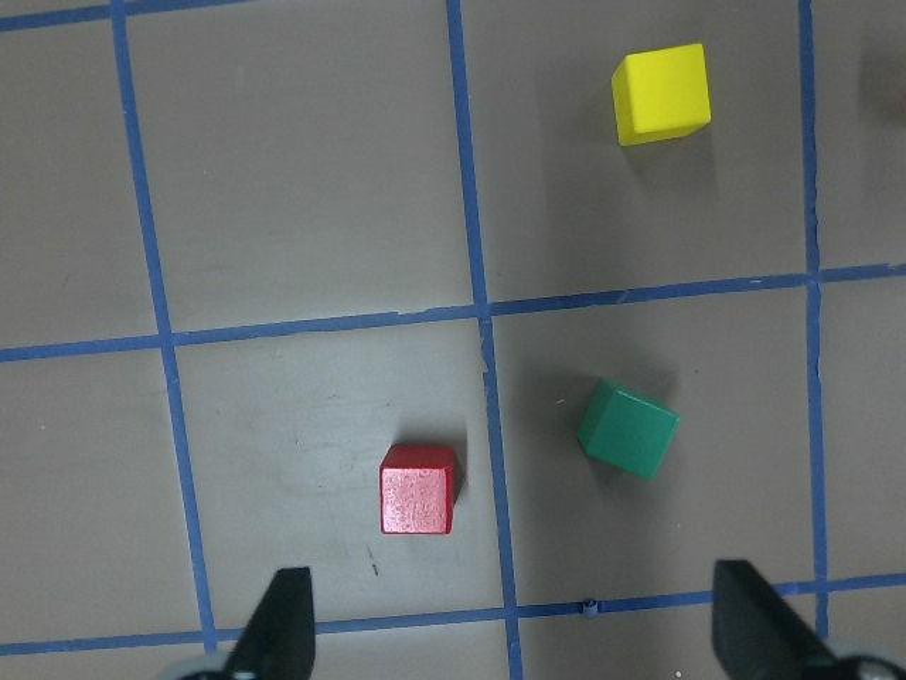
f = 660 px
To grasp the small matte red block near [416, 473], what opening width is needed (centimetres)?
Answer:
5 centimetres
